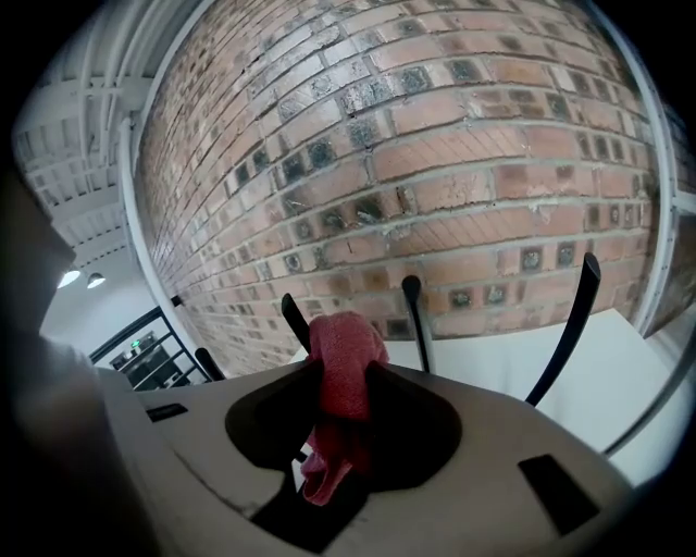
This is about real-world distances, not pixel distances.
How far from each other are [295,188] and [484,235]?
346mm

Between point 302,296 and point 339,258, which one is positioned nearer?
point 339,258

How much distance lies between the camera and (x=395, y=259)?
0.281 metres

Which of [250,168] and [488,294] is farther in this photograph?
[250,168]

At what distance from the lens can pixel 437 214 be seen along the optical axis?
22.6cm

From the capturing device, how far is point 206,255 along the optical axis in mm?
528

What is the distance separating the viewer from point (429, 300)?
28.9cm

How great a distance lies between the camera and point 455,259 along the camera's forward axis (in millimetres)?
242

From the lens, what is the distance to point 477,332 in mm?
274

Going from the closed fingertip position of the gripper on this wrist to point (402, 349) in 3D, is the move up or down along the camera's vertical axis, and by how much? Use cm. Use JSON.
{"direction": "down", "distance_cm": 9.6}

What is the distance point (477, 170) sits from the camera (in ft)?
0.576

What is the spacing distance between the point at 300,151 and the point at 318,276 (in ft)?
0.841

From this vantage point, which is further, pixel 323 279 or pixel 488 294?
pixel 323 279

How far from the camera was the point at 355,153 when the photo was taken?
230 millimetres

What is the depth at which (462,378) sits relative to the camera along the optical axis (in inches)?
8.42

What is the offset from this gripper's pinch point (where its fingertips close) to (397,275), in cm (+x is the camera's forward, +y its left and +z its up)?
(18.6, -9.7, 5.8)

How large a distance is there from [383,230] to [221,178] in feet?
1.529

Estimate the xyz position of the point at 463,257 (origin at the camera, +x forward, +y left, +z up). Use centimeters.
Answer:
(23.5, -18.9, 3.5)

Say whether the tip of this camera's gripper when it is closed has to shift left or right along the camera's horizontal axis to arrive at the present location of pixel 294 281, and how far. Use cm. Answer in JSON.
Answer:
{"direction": "left", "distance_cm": 12.6}

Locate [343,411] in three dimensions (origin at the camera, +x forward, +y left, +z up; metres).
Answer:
(0.082, 0.003, -0.079)

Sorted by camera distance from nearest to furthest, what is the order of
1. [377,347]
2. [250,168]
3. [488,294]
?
[377,347] → [488,294] → [250,168]

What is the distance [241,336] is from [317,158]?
2.647 ft

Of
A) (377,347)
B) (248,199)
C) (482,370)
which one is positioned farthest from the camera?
(248,199)

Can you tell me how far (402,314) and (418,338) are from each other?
24.7 cm

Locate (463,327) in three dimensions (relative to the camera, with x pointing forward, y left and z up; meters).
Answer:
(0.282, -0.232, -0.099)

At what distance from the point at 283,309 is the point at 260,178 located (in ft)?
1.123

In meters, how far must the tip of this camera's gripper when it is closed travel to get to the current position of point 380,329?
0.270
